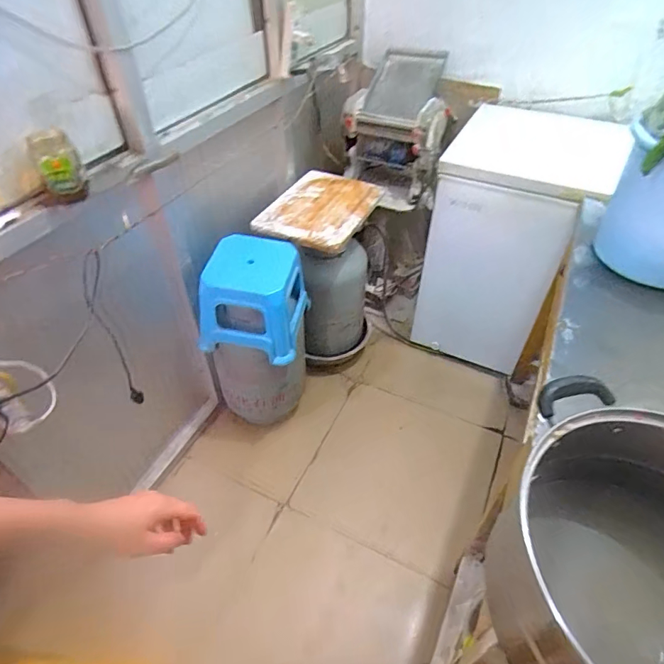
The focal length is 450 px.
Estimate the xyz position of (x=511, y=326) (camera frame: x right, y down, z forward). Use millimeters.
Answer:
(731, -22, 1819)

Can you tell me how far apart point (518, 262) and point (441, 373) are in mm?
560

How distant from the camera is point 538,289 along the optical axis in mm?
1686

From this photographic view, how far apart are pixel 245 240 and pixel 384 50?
129.8 centimetres

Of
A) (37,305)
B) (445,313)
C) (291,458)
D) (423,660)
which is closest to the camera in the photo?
(37,305)

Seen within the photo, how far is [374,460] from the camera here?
1.705 metres

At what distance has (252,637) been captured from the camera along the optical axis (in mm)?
1264

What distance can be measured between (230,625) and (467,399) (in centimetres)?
117.5

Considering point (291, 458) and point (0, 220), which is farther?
point (291, 458)

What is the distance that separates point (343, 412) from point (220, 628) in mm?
843

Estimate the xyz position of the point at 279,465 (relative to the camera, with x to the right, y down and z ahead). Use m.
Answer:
(-0.197, 0.498, 1.668)

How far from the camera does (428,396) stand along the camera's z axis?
1.880m

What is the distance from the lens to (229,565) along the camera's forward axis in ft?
4.631

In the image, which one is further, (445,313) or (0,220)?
(445,313)

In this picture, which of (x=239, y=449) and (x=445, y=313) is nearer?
(x=239, y=449)

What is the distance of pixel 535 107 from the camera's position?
1887 mm

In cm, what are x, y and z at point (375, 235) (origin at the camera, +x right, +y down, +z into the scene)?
(19.9, -44.2, 204.3)

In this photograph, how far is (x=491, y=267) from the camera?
174.0 cm

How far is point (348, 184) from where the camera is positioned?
1.712 metres

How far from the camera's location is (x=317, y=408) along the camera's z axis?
1838 millimetres

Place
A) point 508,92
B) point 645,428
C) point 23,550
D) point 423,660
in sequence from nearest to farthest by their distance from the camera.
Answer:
point 23,550 < point 645,428 < point 423,660 < point 508,92

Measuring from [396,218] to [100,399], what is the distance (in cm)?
142.4

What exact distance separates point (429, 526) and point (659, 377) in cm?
91.6
